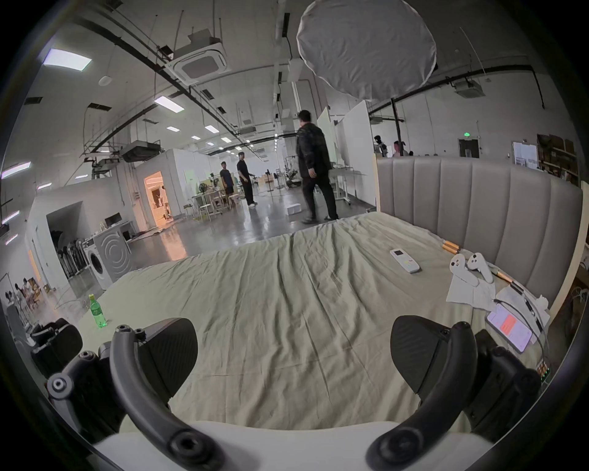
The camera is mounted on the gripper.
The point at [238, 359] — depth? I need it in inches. 12.6 in
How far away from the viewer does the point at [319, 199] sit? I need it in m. 4.208 m
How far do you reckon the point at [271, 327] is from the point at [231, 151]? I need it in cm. 782.8 cm
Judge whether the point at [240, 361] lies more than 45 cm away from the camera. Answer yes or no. No
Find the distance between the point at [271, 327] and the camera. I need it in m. 0.402 m
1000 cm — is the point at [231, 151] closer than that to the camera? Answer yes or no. Yes
